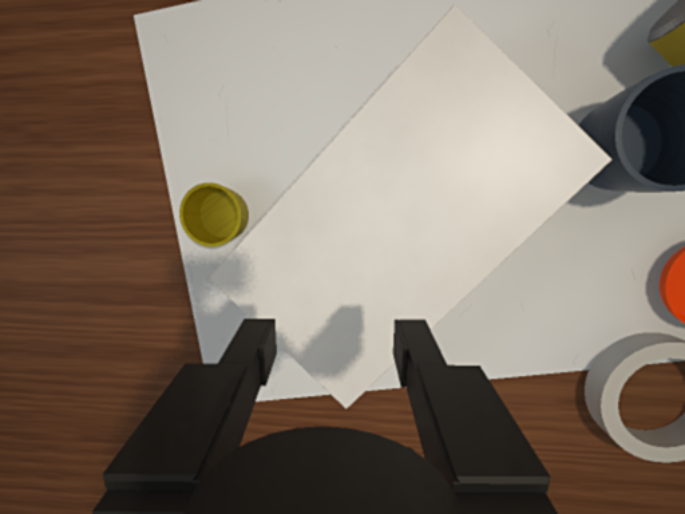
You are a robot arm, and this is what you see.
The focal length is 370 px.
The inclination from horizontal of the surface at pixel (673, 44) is 88 degrees.
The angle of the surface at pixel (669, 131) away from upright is 7 degrees.
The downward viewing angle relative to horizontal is 81 degrees.
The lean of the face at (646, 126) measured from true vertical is 90 degrees.
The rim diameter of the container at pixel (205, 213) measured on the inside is 4.7 cm.
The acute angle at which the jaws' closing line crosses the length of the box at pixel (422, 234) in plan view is 47 degrees.
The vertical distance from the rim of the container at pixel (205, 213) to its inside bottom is 2.5 cm.
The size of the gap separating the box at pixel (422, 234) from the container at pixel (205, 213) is 1.8 cm.
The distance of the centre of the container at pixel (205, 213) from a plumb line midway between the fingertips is 13.0 cm.
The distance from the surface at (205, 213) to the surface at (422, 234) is 19.9 cm.
